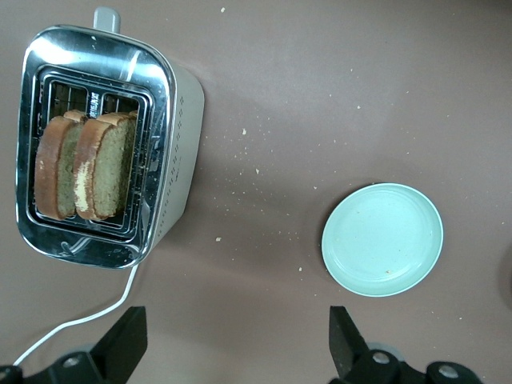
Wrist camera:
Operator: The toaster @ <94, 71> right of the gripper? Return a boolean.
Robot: false
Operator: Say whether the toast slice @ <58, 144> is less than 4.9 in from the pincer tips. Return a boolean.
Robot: false
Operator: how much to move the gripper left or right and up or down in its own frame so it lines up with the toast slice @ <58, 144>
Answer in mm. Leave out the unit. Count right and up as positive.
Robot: -168, 98
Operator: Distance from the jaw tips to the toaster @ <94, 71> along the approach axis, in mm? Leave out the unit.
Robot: 147
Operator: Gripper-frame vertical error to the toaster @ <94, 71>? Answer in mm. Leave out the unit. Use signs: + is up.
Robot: 170
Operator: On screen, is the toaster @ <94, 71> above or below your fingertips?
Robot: above
